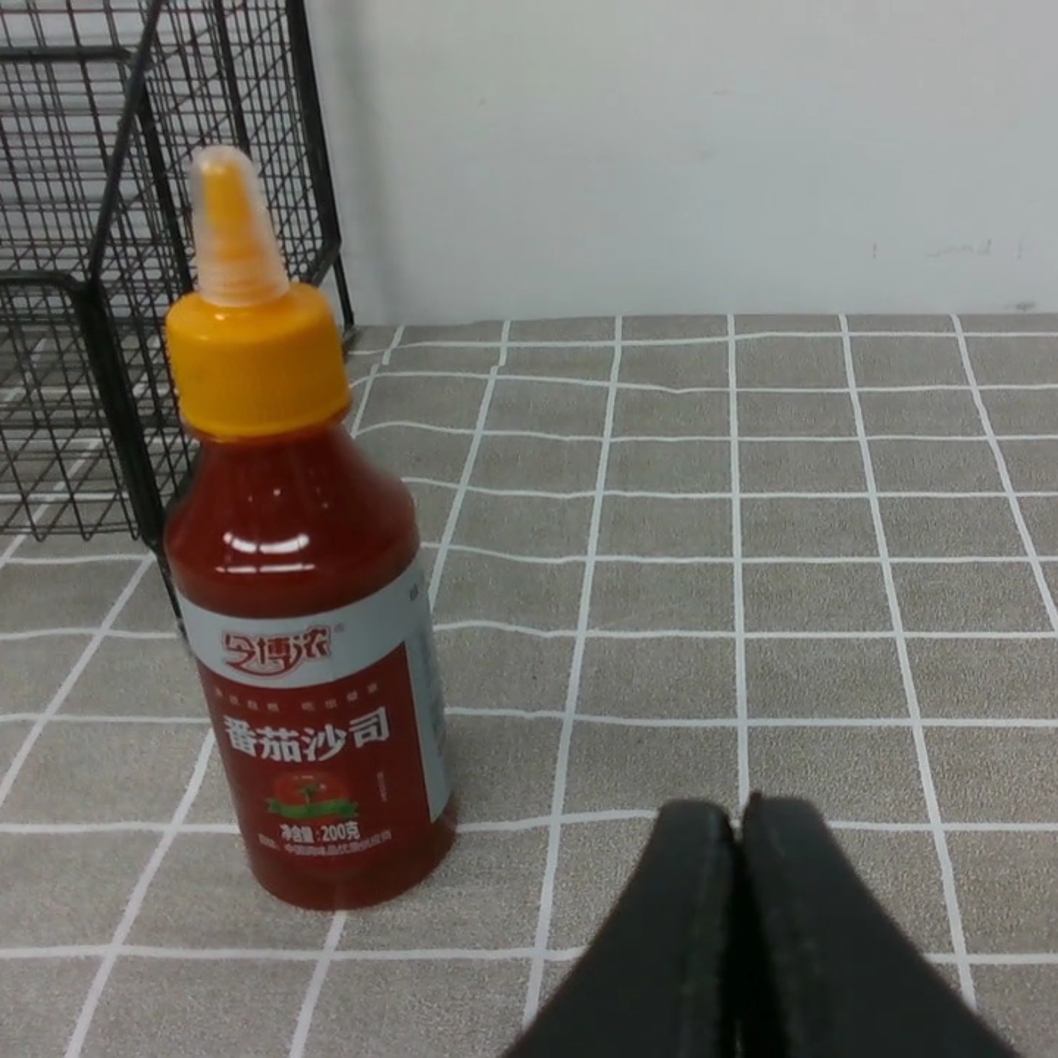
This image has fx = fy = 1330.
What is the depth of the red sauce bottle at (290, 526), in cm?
27.1
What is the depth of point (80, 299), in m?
0.325
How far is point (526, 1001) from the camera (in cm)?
30.4
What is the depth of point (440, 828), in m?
0.332
